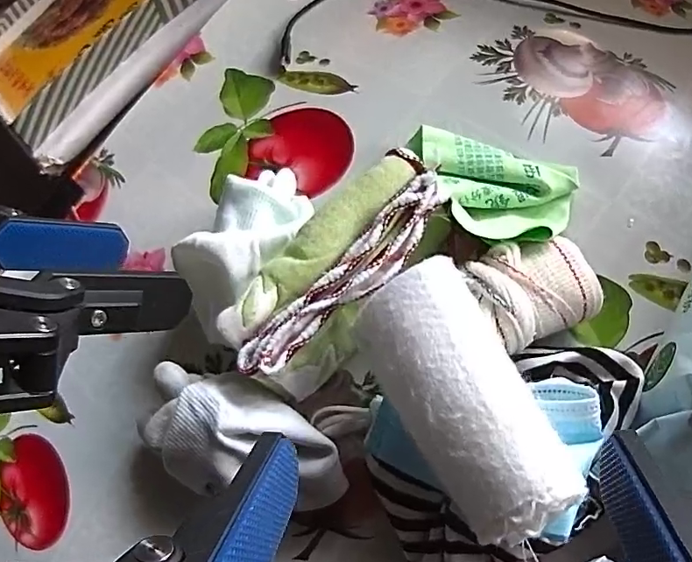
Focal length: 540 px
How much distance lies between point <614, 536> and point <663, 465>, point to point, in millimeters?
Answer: 48
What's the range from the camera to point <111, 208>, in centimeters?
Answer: 32.5
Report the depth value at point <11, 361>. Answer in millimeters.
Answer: 98
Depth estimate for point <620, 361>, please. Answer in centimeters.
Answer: 19.9
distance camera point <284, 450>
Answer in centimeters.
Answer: 11.9
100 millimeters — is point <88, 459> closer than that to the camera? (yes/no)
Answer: no
